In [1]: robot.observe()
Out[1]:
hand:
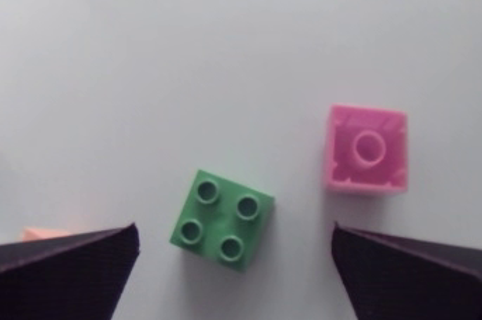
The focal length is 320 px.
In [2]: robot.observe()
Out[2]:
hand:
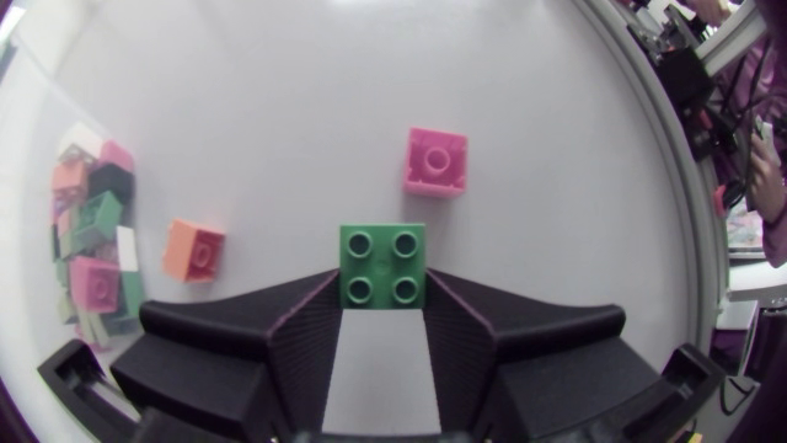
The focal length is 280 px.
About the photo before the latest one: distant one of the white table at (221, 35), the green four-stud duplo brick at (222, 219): white table
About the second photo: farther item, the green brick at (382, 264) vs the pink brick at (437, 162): pink brick
